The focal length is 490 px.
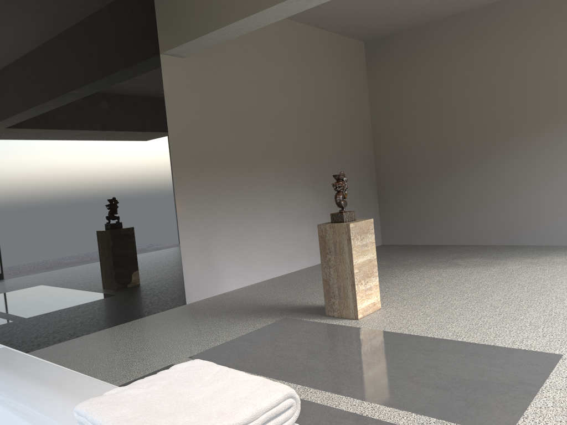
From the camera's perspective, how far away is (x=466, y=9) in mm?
6184

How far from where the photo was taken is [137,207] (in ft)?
13.8

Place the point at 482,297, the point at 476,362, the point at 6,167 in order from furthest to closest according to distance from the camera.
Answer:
the point at 482,297 > the point at 6,167 > the point at 476,362

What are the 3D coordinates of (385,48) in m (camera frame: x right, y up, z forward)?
(1.46, 2.27, 6.99)

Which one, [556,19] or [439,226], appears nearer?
[556,19]

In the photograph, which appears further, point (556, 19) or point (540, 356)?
point (556, 19)

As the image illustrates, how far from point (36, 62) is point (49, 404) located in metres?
3.09

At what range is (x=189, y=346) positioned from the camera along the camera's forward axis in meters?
3.28

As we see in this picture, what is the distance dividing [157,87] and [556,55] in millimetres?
4479

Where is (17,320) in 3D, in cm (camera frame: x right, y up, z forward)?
(-187, -80, 345)

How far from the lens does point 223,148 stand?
5.01m

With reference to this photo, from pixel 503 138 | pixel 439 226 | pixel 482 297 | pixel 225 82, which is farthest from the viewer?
pixel 439 226

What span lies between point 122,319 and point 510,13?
18.1 feet

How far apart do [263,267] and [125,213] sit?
5.83 feet

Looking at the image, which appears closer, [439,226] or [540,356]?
[540,356]

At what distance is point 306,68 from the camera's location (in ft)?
20.1

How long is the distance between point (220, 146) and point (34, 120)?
181 cm

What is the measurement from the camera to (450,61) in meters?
6.41

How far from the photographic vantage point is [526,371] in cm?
238

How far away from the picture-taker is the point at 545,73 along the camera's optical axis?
572cm

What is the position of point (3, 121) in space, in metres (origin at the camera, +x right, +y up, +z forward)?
(-1.97, 0.60, 3.44)

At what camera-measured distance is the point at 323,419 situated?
6.85 ft

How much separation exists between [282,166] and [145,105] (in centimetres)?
186
